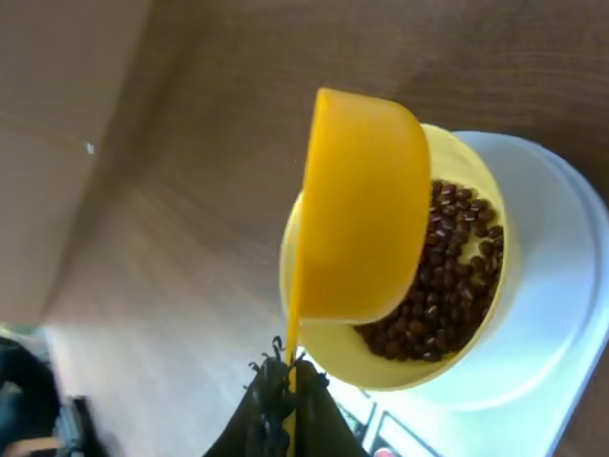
Please estimate how far point [272, 373] lies from point [0, 416]. Answer in cm. 162.4 cm.
what depth is point [0, 416] at
Answer in cm. 127.0 cm.
Range to point [17, 84] in cm? 73.5 cm.
Please report the distance between the lens and point [327, 240]. Answer in cm. 9.1 cm.
Between point [530, 209] and point [225, 37], which is at greater depth? Point [225, 37].
Depth to point [272, 373], please. Answer in cm. 8.3 cm.
Please give distance of point [327, 240] from point [208, 315]. Answer in cm. 35.4 cm.
Point [225, 37] is how far from point [17, 84] in cm? 46.2 cm.
